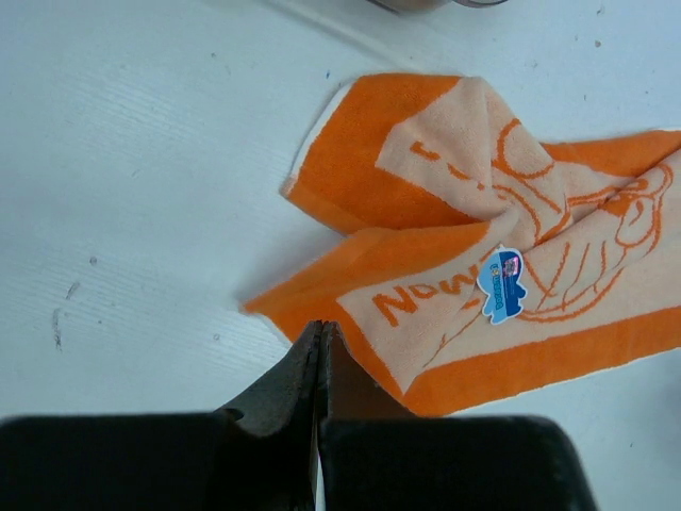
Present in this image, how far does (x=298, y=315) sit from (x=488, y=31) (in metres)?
0.268

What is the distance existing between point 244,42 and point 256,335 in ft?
0.659

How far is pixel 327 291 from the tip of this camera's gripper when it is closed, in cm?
15.3

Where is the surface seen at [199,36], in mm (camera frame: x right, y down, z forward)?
(-96, -144, 265)

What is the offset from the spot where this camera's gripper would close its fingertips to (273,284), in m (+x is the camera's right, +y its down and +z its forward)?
(-0.044, -0.006, 0.149)

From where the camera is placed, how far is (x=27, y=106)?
24.2 centimetres

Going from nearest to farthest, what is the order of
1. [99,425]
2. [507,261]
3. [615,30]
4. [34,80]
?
1. [99,425]
2. [34,80]
3. [507,261]
4. [615,30]

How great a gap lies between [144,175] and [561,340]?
0.372 metres

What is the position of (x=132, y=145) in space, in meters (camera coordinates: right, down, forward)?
(-0.136, -0.072, 0.261)

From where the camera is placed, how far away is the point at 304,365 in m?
0.101

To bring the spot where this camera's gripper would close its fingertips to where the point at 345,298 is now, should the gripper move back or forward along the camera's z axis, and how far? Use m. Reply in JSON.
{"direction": "forward", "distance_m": 0.160}

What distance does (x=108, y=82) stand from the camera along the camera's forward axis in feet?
0.830

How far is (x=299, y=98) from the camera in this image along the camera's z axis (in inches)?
11.36

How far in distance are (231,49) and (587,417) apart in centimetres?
45.1

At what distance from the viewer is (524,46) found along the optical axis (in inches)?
13.28

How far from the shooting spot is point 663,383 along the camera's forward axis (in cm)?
43.2

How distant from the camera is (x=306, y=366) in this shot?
10.1 cm

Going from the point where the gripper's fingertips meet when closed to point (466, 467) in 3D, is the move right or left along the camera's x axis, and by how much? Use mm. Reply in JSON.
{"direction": "right", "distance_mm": 17}

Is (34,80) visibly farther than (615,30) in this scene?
No

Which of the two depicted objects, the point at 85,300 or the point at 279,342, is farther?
the point at 279,342

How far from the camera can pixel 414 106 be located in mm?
303

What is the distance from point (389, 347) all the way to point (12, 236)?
25.4cm

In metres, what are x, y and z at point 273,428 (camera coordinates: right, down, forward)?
(-0.011, 0.026, 0.064)

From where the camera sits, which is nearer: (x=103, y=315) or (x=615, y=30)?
(x=103, y=315)

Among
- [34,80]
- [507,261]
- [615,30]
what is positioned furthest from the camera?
[615,30]

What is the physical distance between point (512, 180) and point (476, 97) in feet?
0.228

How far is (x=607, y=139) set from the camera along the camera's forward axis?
14.59 inches
